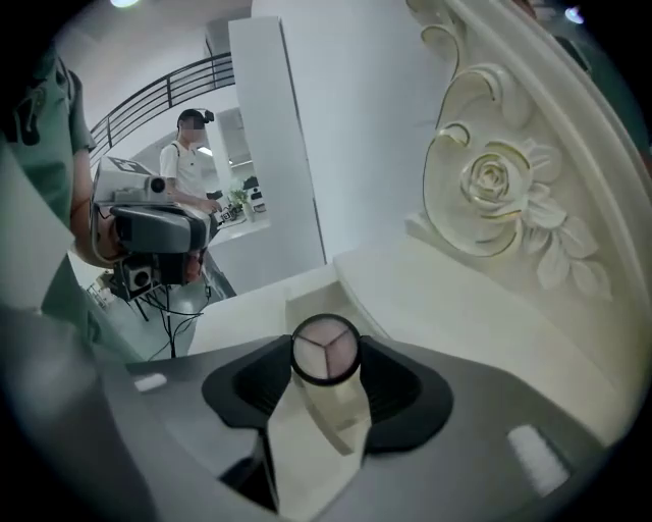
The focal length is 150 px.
Query: What's the length of the vector from the spot at (x=226, y=315) to the point at pixel (x=307, y=298)? Give it in centimetres. No need to be exact. Number only.
Result: 17
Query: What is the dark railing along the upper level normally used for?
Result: Keeping people from falling
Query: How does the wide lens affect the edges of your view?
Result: The corners are dark and the edges of the view look curved.
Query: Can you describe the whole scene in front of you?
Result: My gripper is holding a small round item with a dark rim and three pale sections, near a cream-white piece of furniture with a carved rose. To the left, someone in a light green top is holding a piece of equipment, and a person in a white shirt with something on their head is further back. The room has white walls and a curved dark railing higher up.
